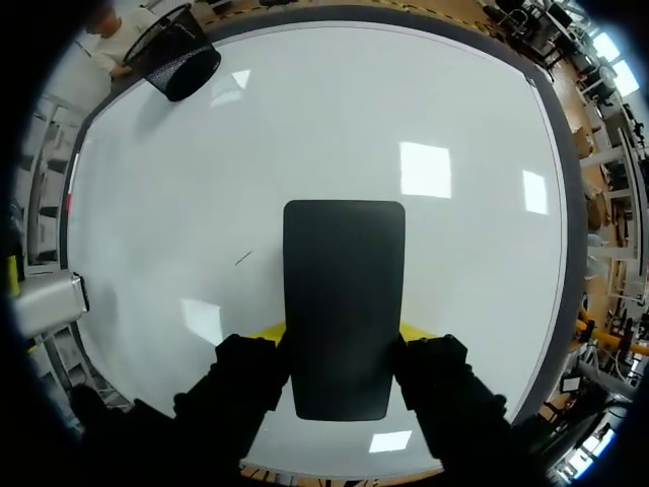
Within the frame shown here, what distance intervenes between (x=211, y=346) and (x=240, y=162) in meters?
0.164

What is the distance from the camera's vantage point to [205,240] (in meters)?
0.154

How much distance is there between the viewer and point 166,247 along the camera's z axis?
0.509ft

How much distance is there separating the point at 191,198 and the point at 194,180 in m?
0.017

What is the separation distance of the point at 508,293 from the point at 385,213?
164mm

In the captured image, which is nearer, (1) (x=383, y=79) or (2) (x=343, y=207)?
(2) (x=343, y=207)

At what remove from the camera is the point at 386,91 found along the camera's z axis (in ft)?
0.482

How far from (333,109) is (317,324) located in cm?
15.7

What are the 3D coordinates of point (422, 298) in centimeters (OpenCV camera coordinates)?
(6.5, 4.1, 14.9)

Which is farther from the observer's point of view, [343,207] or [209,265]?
[209,265]

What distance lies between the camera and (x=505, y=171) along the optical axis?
0.145 meters

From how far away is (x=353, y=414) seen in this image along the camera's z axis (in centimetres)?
8.4

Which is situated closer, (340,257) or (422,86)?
(340,257)

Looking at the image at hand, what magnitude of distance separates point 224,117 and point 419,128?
17.2 centimetres

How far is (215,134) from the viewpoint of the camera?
152 millimetres

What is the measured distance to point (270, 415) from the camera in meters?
0.156

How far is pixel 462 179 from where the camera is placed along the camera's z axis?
0.146 metres

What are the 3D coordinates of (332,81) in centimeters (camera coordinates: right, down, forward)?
(-0.4, -14.2, 14.8)

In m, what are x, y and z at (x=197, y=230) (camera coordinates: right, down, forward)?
(-0.119, -0.011, 0.154)

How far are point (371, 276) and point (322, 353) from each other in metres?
0.040

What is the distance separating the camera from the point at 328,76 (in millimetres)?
148
